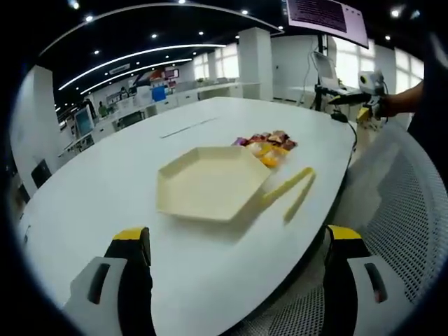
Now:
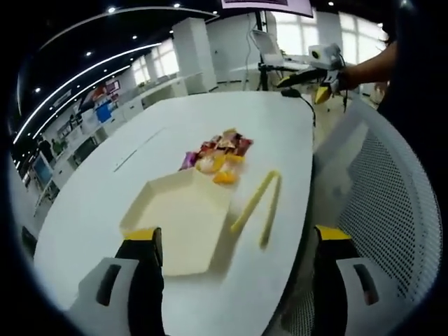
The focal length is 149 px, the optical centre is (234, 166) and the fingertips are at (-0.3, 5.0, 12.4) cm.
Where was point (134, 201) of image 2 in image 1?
[179, 157]
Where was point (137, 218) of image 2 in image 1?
[177, 171]
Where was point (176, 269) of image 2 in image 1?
[200, 214]
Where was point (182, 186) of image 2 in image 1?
[228, 158]
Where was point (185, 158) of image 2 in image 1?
[235, 141]
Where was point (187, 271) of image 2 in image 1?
[212, 216]
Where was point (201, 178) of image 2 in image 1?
[248, 155]
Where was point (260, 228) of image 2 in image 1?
[287, 206]
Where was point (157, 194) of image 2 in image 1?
[202, 159]
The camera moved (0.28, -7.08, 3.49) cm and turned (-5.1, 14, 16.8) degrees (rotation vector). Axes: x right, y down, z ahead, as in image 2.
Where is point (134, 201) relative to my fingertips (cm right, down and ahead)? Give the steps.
In image 1: (179, 157)
Lens distortion: too large to triangulate
Depth ~ 24.9 cm
Right of the camera ~ -20.8 cm
Down from the camera ~ 7.3 cm
Offset = (right, down, depth) - fingertips = (-20.8, 7.3, 24.9) - (-0.3, 5.0, 12.4) = (-20.5, 2.3, 12.5) cm
Between the fingers? no
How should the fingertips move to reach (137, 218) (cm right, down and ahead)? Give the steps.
In image 1: (177, 171)
Lens distortion: too large to triangulate
Depth ~ 24.2 cm
Right of the camera ~ -19.8 cm
Down from the camera ~ 10.5 cm
Offset = (right, down, depth) - fingertips = (-19.8, 10.5, 24.2) - (-0.3, 5.0, 12.4) = (-19.5, 5.5, 11.8) cm
Between the fingers? no
